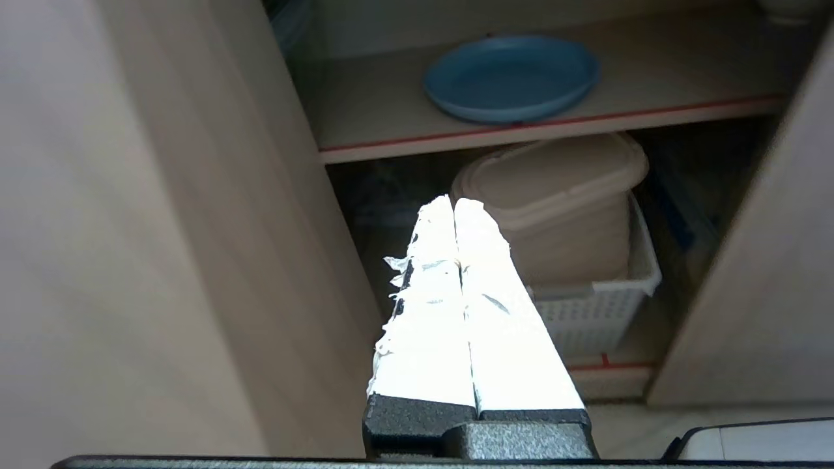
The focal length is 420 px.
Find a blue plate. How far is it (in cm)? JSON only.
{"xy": [508, 80], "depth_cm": 52.3}
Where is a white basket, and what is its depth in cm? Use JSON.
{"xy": [589, 311], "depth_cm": 59.5}
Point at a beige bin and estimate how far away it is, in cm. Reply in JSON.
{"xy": [551, 186], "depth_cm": 51.4}
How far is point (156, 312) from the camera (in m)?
0.23
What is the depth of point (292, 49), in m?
0.51
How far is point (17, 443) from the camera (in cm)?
16.3
